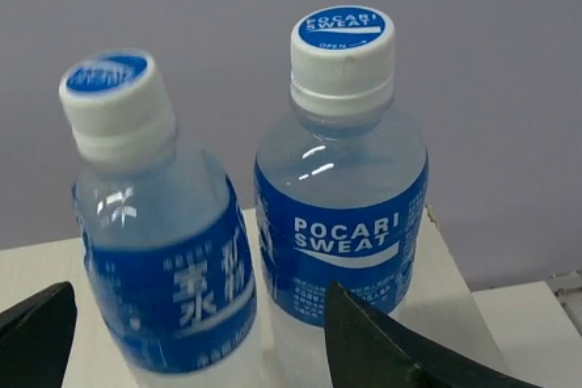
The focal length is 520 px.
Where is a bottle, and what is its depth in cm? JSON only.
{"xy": [172, 315], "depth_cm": 16.7}
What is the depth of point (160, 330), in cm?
17.1
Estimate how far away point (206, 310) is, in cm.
17.0
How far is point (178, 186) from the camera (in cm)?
15.3
